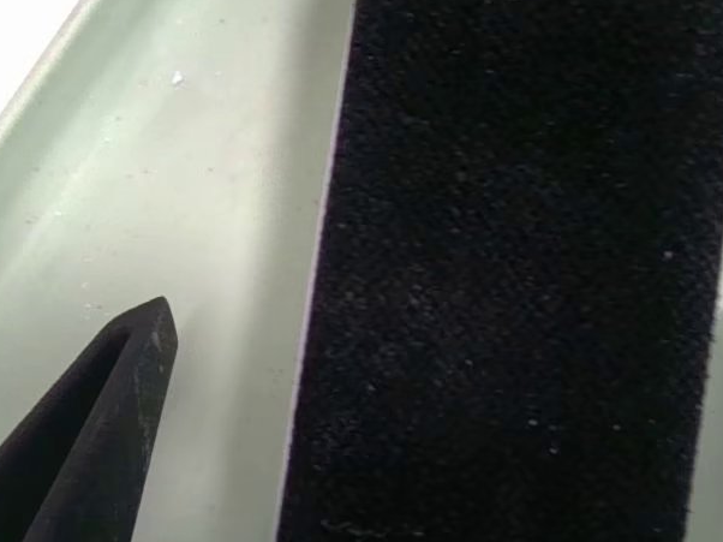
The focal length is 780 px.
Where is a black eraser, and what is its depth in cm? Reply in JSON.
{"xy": [517, 337], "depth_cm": 10.6}
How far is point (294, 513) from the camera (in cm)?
10.7
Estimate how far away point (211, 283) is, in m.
0.140
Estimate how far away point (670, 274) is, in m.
0.105
